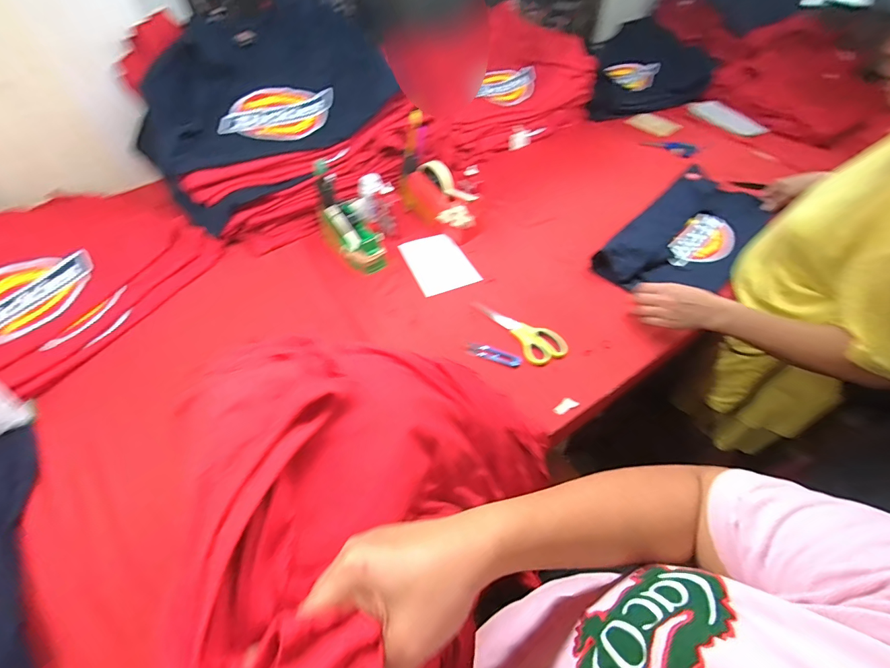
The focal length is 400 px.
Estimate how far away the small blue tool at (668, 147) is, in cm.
110.3
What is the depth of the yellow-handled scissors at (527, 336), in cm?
71.1
